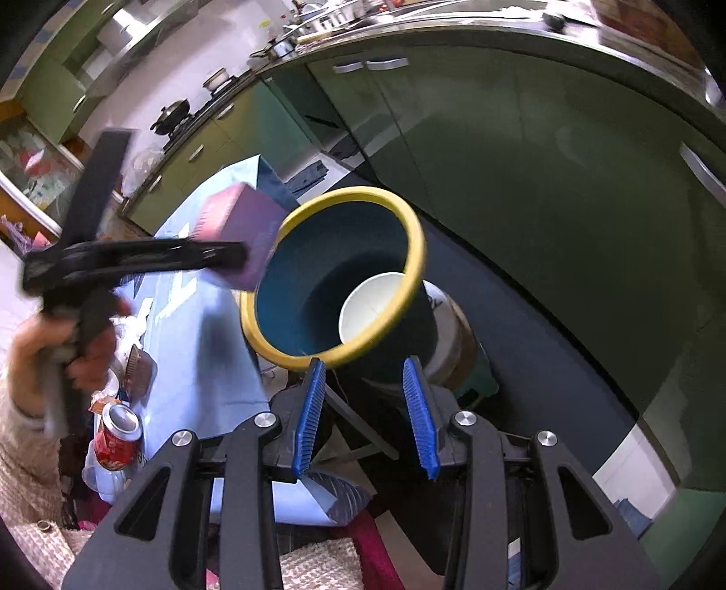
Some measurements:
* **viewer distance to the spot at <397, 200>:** 0.30 metres
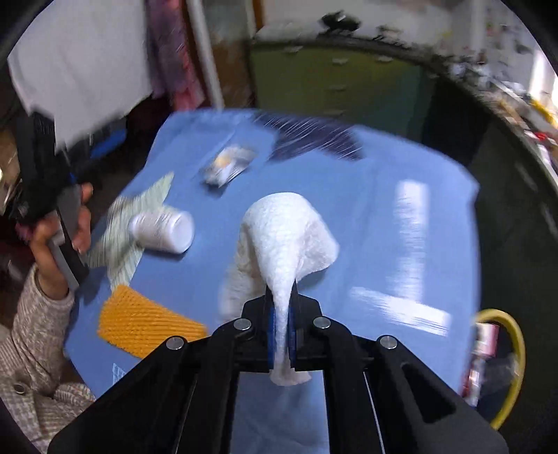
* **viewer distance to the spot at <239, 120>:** 0.38 metres
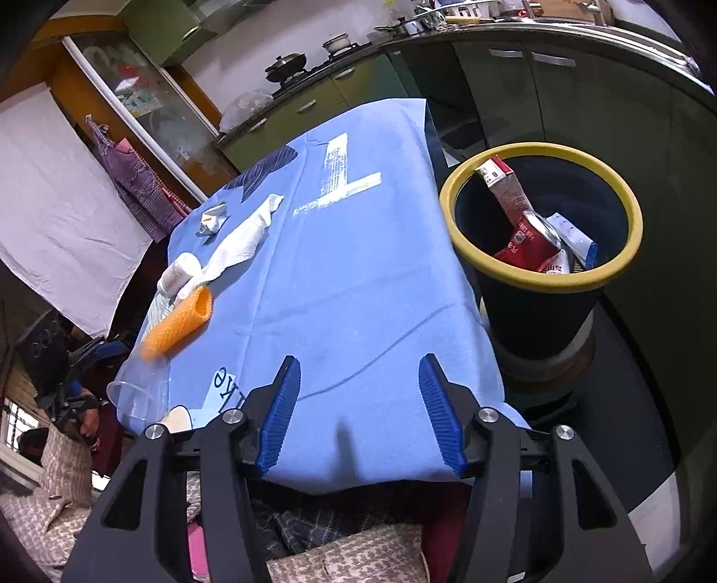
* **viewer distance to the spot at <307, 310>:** 0.22 metres
